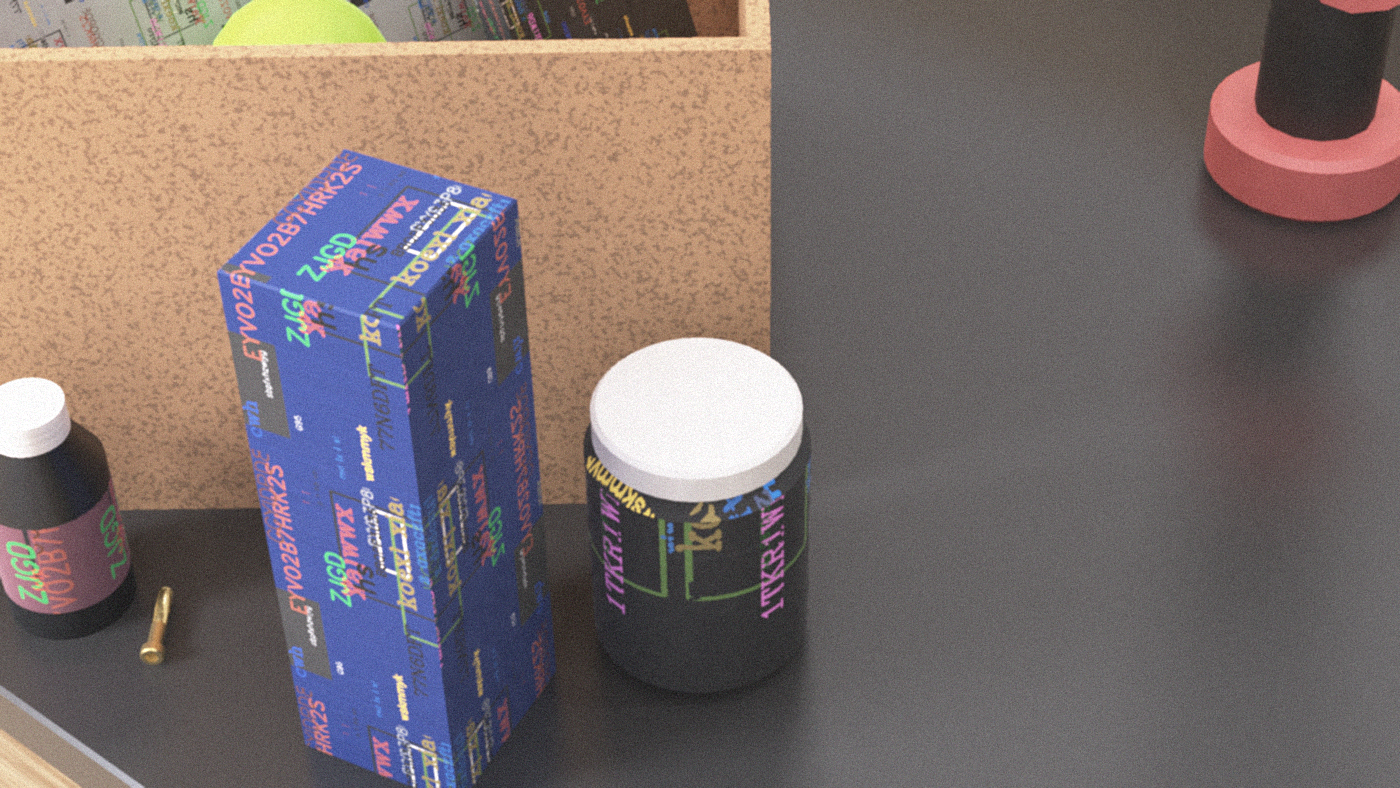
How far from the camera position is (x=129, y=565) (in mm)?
956

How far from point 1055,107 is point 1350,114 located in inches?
6.11

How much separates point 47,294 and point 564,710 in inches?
10.00

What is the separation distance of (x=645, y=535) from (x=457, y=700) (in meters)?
0.09

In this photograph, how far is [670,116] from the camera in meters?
0.88

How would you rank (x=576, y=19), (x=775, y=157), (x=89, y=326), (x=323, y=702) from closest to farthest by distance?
(x=323, y=702), (x=89, y=326), (x=576, y=19), (x=775, y=157)

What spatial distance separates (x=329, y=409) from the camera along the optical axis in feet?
2.54

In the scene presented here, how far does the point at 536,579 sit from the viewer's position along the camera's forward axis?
88.7cm

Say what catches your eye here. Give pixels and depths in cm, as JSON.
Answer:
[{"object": "box", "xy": [397, 464], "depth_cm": 77.5}, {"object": "bolt", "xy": [158, 629], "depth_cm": 94.1}]

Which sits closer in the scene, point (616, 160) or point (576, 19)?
point (616, 160)

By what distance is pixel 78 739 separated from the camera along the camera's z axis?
2.984ft

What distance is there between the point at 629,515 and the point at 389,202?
0.501 feet

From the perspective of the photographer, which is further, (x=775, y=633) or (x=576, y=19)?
(x=576, y=19)

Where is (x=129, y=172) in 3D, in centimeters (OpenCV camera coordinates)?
(-21.0, -8.1, 89.1)

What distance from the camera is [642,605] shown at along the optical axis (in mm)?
891

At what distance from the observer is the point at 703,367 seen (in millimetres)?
888

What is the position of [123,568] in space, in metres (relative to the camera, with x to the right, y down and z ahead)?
(-0.226, 0.068, 0.950)

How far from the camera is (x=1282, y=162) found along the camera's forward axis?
3.670ft
